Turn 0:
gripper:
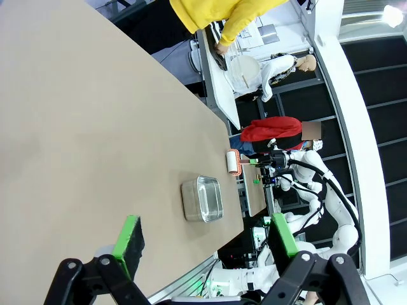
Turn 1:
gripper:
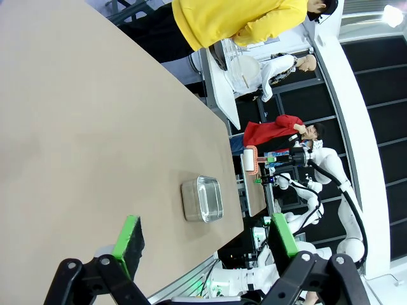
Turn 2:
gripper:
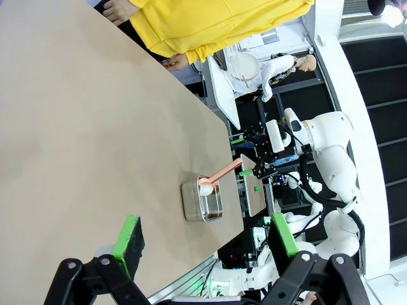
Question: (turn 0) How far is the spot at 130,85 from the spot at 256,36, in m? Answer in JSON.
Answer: {"result_m": 3.669}

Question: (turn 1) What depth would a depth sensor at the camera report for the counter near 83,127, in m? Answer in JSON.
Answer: {"result_m": 0.338}

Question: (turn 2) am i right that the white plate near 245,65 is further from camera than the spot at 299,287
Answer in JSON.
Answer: {"result": true}

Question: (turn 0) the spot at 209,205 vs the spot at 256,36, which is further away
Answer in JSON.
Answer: {"result": "spot at 256,36"}

